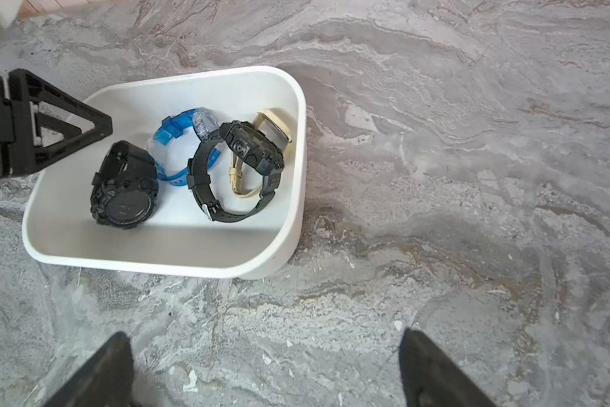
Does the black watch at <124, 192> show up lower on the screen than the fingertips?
No.
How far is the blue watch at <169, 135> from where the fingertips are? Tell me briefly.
Estimated at 28 cm.
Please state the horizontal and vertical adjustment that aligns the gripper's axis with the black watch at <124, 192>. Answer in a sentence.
Move 13 cm to the left and 7 cm down.
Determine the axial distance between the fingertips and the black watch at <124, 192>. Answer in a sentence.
It's 19 cm.
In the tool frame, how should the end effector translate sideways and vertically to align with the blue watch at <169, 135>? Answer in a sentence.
The in-plane displacement from the gripper axis to the blue watch at <169, 135> amounts to 11 cm to the left and 5 cm down.
